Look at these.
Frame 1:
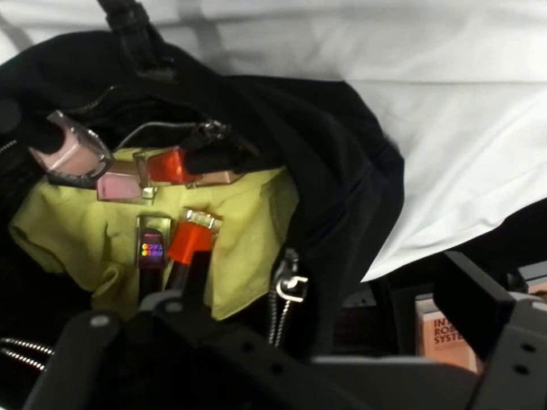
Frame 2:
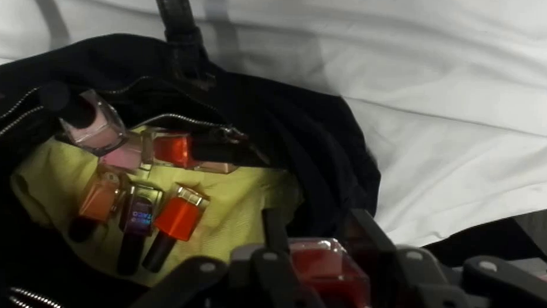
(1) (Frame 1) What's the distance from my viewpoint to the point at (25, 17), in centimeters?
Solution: 28.9
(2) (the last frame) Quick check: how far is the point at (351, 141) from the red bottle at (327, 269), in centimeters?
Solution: 22.6
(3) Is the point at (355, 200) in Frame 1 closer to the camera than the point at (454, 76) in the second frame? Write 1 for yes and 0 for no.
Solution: 1
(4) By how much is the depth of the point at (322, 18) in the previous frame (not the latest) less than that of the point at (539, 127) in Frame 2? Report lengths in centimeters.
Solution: 9.9
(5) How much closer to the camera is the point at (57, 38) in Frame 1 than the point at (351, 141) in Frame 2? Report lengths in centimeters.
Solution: 17.0
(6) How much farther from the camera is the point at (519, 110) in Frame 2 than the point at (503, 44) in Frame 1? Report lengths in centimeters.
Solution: 7.5
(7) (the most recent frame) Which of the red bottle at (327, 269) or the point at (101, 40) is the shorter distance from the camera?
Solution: red bottle at (327, 269)
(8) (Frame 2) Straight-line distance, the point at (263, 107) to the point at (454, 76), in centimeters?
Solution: 21.3
